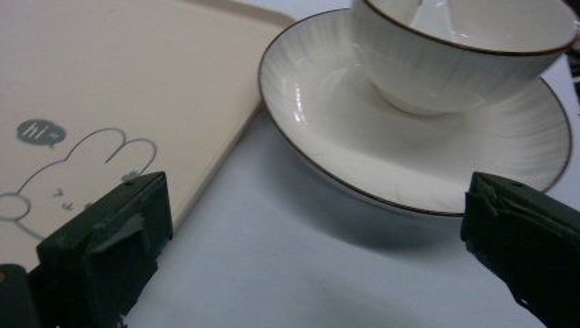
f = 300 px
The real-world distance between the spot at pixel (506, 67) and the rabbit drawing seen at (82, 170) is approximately 0.22 m.
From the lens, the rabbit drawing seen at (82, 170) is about 0.17 m away.
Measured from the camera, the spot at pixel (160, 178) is 0.08 m away.
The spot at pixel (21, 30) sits 0.24 m from the camera.
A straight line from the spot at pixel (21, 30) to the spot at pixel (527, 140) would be 0.38 m long.
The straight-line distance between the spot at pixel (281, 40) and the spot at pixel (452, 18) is 0.12 m.
